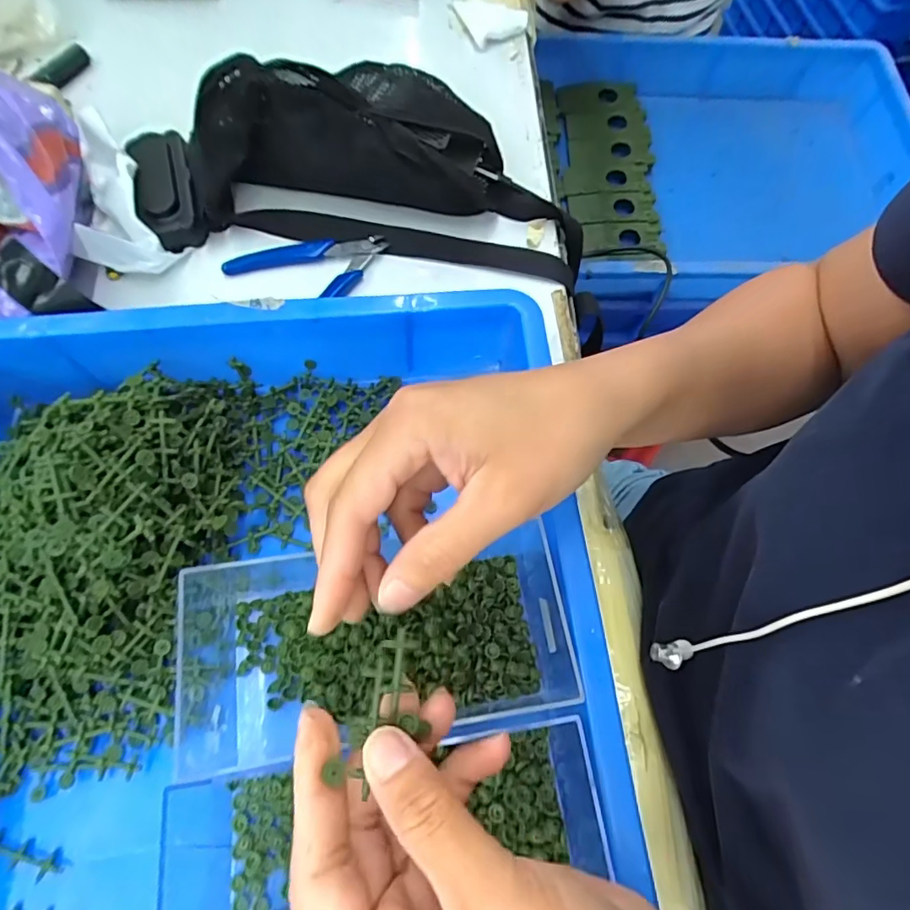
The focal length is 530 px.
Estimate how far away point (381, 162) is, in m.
0.336
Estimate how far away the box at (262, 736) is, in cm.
30.8
